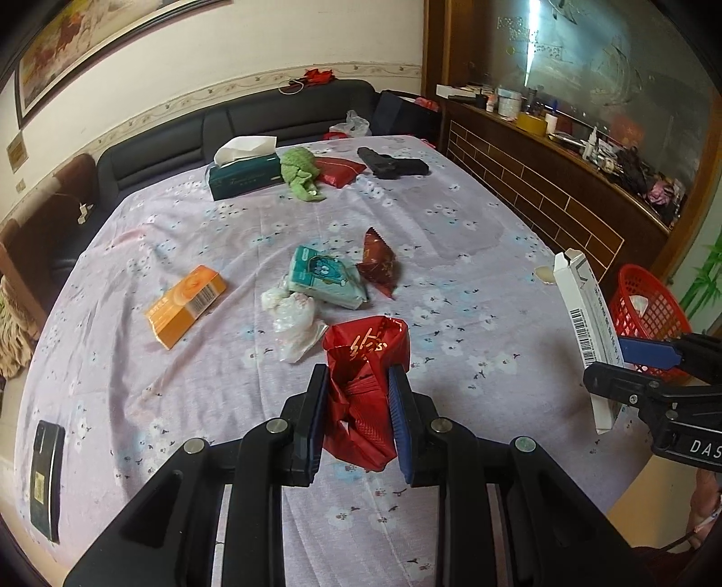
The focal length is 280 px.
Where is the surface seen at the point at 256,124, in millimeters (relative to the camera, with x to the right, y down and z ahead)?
(-550, -935, 1190)

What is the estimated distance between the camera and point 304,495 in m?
0.167

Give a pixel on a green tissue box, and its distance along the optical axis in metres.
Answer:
(246,176), 0.449 metres

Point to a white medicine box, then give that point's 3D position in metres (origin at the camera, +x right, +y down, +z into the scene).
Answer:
(586, 324), at (0.124, 0.014, 0.114)

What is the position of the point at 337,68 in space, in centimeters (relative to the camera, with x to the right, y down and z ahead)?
(-13.5, -139.6, 123.8)

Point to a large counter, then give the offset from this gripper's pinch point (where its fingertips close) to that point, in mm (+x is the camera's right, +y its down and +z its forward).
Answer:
(474,252), offset (153, -98, 216)

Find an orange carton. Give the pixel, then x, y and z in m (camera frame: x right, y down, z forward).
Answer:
(187, 305), at (-0.188, 0.006, 0.261)

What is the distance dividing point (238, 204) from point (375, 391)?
1.458 feet

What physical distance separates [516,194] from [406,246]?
27.72 inches

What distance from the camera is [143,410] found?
19.6cm

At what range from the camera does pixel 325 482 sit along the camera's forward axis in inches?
6.86

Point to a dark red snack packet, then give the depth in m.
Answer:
[378, 267], 0.283 m

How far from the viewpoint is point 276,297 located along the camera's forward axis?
0.813 feet

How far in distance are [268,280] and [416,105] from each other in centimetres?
125.6

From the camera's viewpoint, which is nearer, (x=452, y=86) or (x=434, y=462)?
(x=434, y=462)

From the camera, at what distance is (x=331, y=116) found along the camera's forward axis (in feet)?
4.117

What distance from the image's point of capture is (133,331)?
0.851 feet

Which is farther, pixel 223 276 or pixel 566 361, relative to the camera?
pixel 223 276

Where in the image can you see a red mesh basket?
(650,311)

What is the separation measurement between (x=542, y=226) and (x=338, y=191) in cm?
67.4

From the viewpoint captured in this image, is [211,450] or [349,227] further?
[349,227]

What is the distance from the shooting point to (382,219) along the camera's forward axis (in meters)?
0.391

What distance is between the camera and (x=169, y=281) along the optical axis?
1.032 ft
